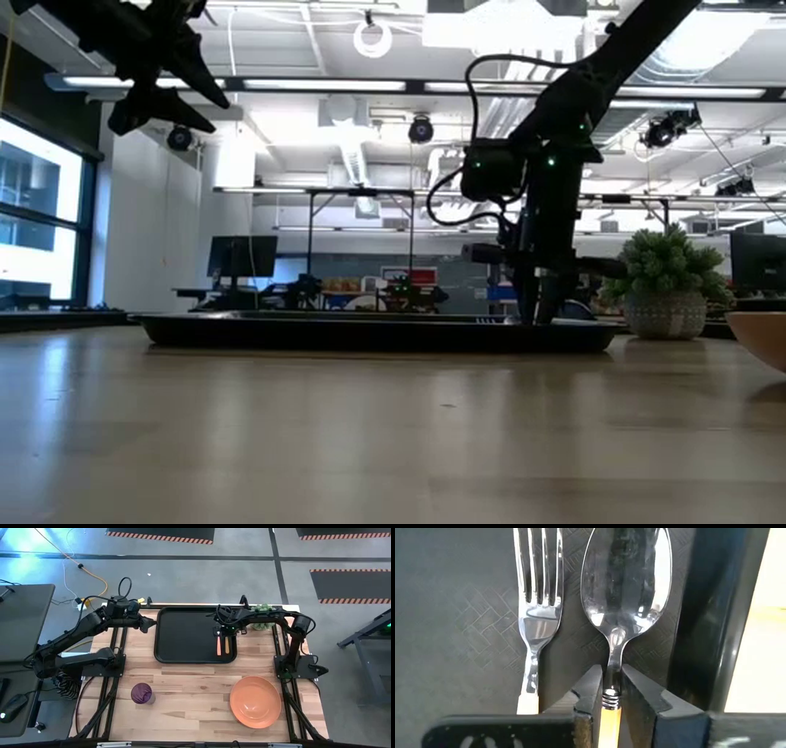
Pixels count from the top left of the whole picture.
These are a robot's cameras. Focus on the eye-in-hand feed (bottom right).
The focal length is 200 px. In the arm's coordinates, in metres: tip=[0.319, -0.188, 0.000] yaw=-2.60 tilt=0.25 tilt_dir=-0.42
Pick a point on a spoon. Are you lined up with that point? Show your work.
Spoon: pixel (625, 583)
Going straight down, the gripper lands at: (612, 672)
Error right in the picture ≈ 0.005 m
Error up in the picture ≈ 0.046 m
Picture right, in the arm's axes = (cos(yaw), sin(yaw)) = (cos(-2.60), sin(-2.60)) = (-0.857, -0.516)
Picture up, in the arm's axes = (-sin(yaw), cos(yaw)) = (0.516, -0.857)
Move = error right · picture right + error up · picture up = 0.005 · (-0.857, -0.516) + 0.046 · (0.516, -0.857) = (0.019, -0.042) m
Goal = tip + move = (0.319, -0.188) + (0.019, -0.042) = (0.338, -0.230) m
Length of the move = √(0.019² + (-0.042)²) = 0.046 m
Lined up (within 0.02 m)? 0.046 ≥ 0.02, so no
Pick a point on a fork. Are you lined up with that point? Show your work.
Fork: pixel (536, 601)
Going straight down, the gripper lands at: (612, 672)
Error right in the picture ≈ -0.041 m
Error up in the picture ≈ 0.039 m
Picture right, in the arm's axes = (cos(yaw), sin(yaw)) = (cos(-2.60), sin(-2.60)) = (-0.857, -0.516)
Picture up, in the arm's axes = (-sin(yaw), cos(yaw)) = (0.516, -0.857)
Move = error right · picture right + error up · picture up = -0.041 · (-0.857, -0.516) + 0.039 · (0.516, -0.857) = (0.055, -0.012) m
Goal = tip + move = (0.319, -0.188) + (0.055, -0.012) = (0.374, -0.200) m
Length of the move = √(0.055² + (-0.012)²) = 0.056 m
Lined up (within 0.02 m)? 0.056 ≥ 0.02, so no
